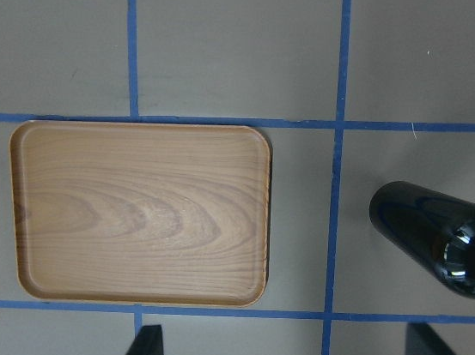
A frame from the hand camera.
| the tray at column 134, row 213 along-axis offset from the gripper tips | 330 mm |
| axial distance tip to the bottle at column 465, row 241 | 131 mm |
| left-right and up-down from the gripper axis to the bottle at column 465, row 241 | 144 mm to the right, then 7 mm up |
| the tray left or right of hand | left |
